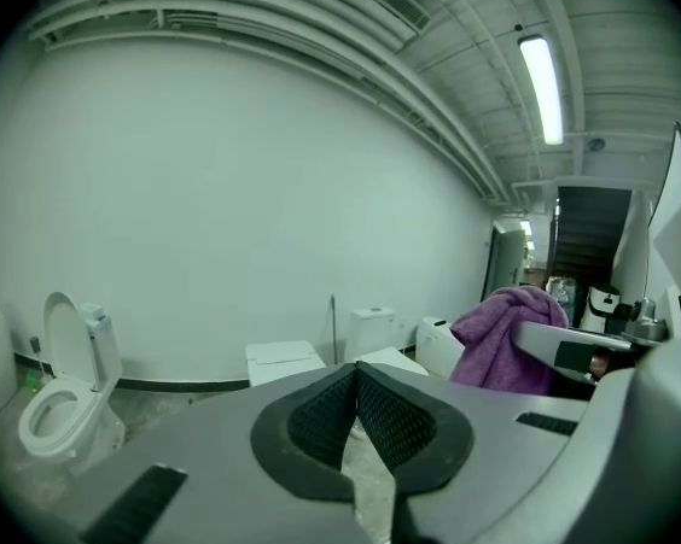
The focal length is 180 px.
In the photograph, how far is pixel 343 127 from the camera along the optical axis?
4.284ft

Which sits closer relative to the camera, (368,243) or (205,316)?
(205,316)

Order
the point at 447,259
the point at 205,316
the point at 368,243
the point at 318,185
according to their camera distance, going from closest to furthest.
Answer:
the point at 205,316, the point at 318,185, the point at 368,243, the point at 447,259

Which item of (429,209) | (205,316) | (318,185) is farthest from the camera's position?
(429,209)

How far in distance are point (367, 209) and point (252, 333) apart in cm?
136.8

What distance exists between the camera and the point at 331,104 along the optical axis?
1.211 metres

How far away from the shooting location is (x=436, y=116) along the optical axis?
134.2 cm

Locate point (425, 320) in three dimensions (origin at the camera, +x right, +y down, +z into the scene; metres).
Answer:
(0.986, 0.564, 1.953)

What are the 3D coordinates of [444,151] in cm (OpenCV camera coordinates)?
(124.1, -146.4, 176.4)

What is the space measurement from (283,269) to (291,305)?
282 mm

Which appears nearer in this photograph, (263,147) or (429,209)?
(263,147)

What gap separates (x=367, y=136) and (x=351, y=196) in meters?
0.620

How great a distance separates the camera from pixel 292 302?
133.6 centimetres

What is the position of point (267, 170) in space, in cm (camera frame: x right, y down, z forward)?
(-50.0, -68.8, 110.5)

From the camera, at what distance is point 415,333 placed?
2182mm

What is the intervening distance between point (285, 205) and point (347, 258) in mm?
643

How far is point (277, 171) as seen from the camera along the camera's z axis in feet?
3.733

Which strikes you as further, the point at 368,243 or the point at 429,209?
the point at 429,209

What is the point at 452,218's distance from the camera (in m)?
2.282

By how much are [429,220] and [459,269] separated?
1151 mm

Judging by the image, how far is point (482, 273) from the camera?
3167mm

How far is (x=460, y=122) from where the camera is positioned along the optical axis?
1308mm

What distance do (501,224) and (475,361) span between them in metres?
5.065
